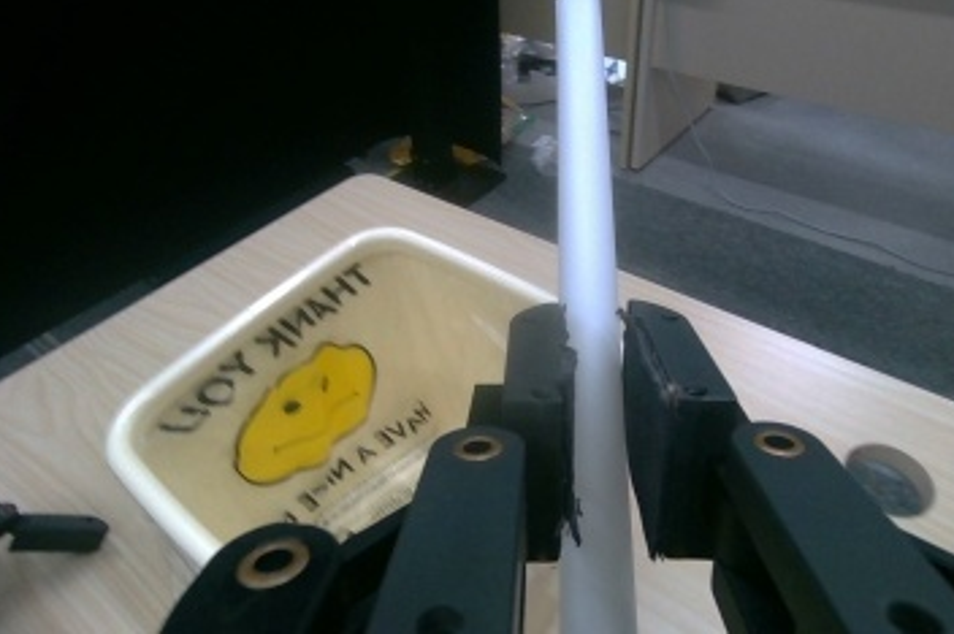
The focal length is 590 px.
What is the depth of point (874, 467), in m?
0.37
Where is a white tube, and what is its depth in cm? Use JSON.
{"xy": [597, 573], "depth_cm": 8.1}
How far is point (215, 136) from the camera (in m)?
1.31
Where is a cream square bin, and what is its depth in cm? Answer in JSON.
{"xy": [402, 302], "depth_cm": 31.6}
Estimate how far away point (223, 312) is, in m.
0.48
